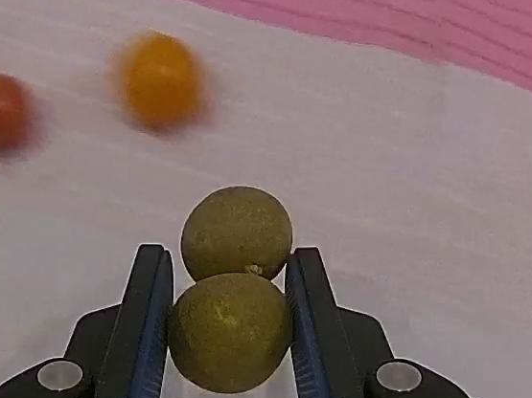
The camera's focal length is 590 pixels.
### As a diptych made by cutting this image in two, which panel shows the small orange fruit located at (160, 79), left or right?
left

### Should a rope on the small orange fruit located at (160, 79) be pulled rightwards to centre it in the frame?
yes

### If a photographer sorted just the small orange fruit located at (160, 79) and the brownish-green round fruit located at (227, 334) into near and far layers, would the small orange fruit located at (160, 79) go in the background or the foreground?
the background

